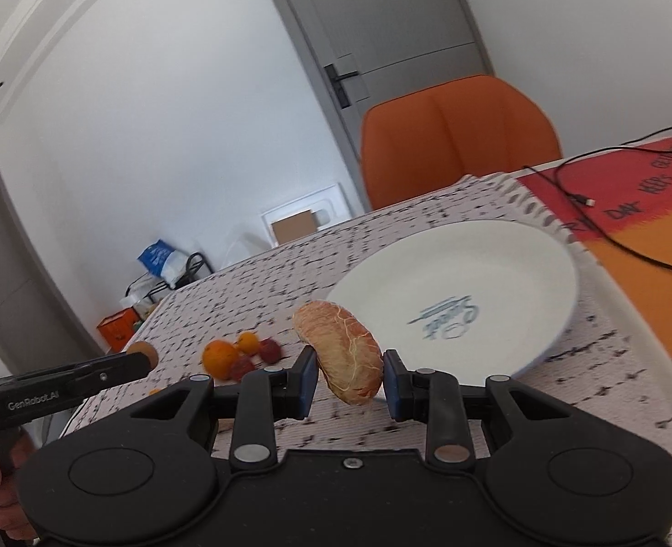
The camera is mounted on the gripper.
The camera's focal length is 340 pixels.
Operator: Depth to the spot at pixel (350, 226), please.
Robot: 53.6 cm.
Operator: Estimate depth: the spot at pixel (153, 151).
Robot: 171.4 cm.
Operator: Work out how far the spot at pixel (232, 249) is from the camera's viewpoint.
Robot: 179.9 cm.
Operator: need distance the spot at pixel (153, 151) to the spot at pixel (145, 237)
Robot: 57.9 cm.
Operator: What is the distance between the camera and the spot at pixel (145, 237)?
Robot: 198.8 cm.
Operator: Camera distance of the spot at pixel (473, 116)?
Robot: 70.3 cm.
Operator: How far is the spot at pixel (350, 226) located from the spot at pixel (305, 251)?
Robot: 8.2 cm.
